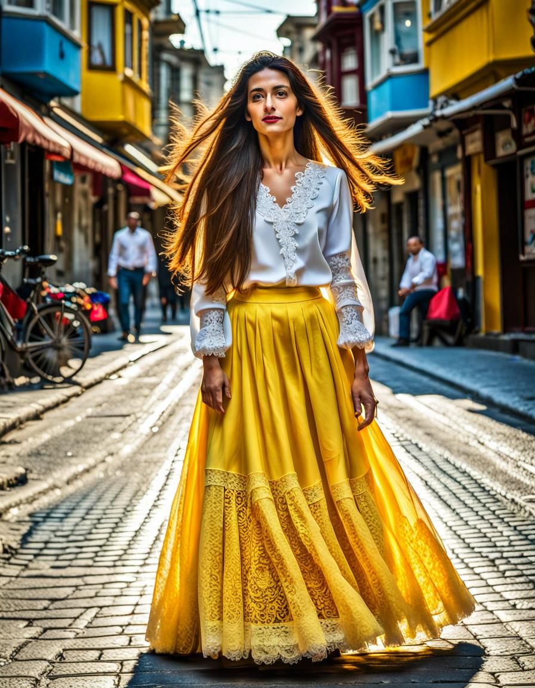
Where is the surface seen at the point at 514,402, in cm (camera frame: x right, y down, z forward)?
(229, 55, 1072)

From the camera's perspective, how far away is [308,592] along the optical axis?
3602 millimetres

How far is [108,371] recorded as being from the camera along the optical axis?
46.5 ft

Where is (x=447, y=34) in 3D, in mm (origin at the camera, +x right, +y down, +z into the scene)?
(3133, -5378, 20109)

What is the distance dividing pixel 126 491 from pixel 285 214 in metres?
3.64

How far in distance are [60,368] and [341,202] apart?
30.3ft

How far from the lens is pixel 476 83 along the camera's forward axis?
18.9 meters

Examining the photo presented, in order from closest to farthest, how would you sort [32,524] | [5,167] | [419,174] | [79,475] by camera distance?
[32,524] < [79,475] < [5,167] < [419,174]

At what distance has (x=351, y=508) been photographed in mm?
3717

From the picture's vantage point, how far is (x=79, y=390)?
12367 mm

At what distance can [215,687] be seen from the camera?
135 inches

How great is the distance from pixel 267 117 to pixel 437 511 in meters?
3.08

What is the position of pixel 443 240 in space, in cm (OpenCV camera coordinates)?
(345, -202, 2269)

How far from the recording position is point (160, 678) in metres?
3.57

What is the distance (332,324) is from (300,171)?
54 centimetres

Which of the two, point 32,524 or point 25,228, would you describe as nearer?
point 32,524

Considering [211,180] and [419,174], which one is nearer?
[211,180]

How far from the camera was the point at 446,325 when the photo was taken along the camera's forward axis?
62.7ft

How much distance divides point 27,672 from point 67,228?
20.0 meters

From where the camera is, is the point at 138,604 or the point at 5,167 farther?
the point at 5,167

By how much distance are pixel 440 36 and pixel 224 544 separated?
60.0 ft

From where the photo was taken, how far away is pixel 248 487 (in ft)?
12.1

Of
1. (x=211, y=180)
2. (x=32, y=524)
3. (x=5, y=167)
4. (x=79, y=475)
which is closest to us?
(x=211, y=180)
